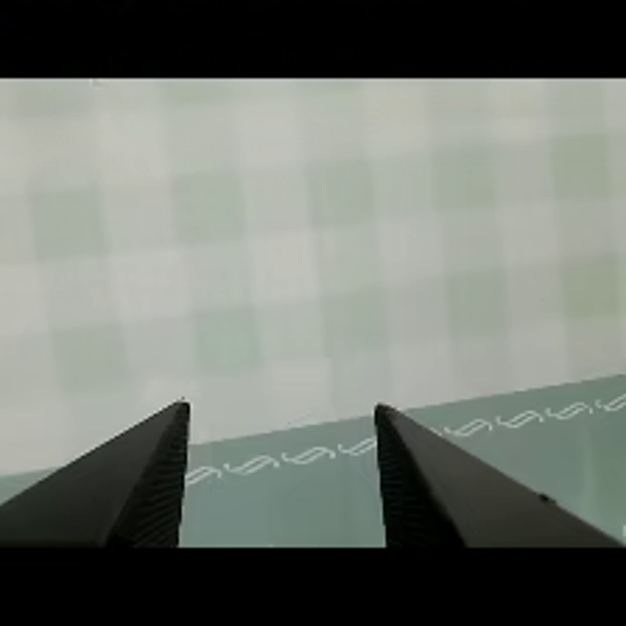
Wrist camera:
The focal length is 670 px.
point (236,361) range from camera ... 39.5 cm.
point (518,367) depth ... 42.6 cm.
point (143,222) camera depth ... 37.8 cm.
